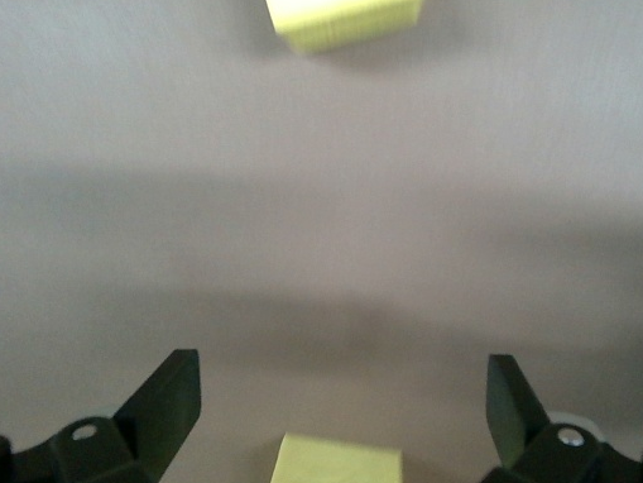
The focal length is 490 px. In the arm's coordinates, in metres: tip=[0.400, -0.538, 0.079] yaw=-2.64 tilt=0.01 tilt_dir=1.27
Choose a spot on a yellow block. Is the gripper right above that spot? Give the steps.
Yellow block: pixel (336, 465)
Going straight down, the gripper lands at: (356, 299)
Error right in the picture ≈ -0.012 m
Error up in the picture ≈ -0.084 m
Picture right, in the arm's axes = (cos(yaw), sin(yaw)) = (cos(-2.64), sin(-2.64)) = (-0.877, -0.481)
Picture up, in the arm's axes = (-sin(yaw), cos(yaw)) = (0.481, -0.877)
Move = error right × picture right + error up × picture up = -0.012 × (-0.877, -0.481) + (-0.084) × (0.481, -0.877) = (-0.030, 0.079) m
Target = tip + move = (0.400, -0.538) + (-0.030, 0.079) = (0.370, -0.459) m
Distance to move = √((-0.030)² + 0.079²) = 0.085 m
Lined up (within 0.02 m)? 0.085 ≥ 0.02, so no
